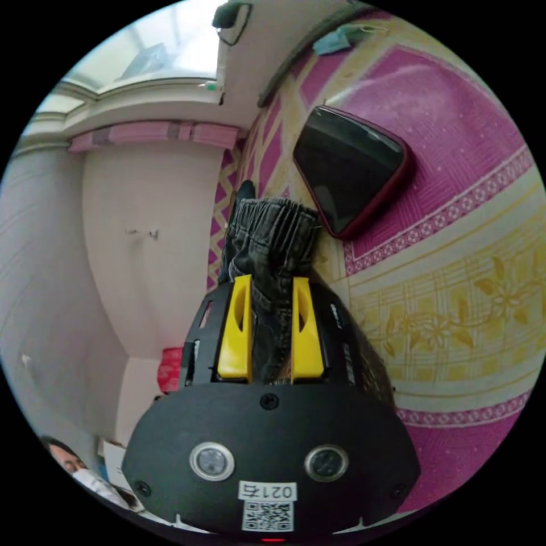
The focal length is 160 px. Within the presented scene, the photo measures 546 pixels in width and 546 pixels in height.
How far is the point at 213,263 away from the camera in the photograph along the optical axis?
8.579ft

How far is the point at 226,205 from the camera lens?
217.8 centimetres
